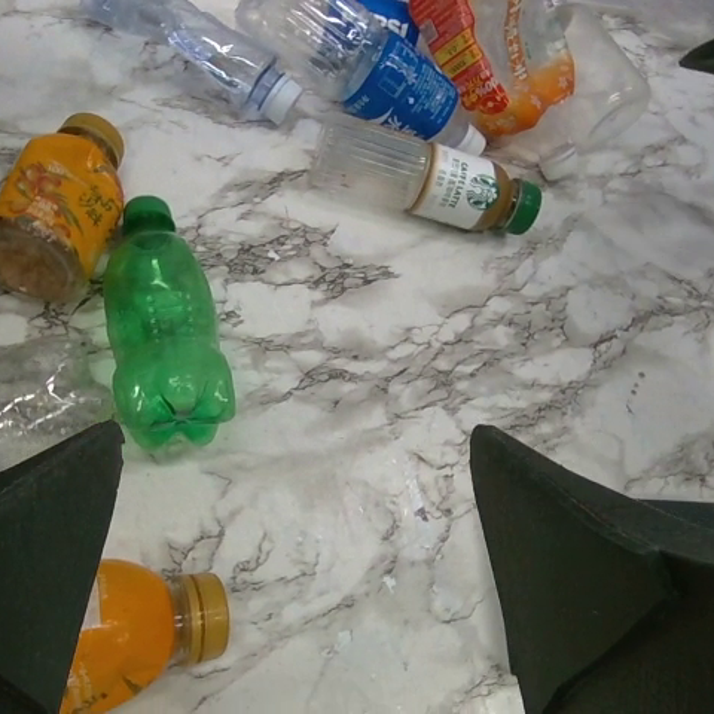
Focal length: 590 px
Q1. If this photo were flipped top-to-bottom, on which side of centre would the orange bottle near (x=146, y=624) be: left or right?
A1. Left.

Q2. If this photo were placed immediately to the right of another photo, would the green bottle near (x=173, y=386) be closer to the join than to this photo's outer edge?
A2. Yes.

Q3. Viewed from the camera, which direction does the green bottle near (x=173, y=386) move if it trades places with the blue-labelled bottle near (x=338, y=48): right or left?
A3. Right.

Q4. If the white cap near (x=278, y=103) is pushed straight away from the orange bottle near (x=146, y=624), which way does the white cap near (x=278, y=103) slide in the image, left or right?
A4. Right.

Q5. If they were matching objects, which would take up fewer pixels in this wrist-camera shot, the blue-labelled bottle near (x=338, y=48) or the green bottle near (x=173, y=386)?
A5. The blue-labelled bottle.

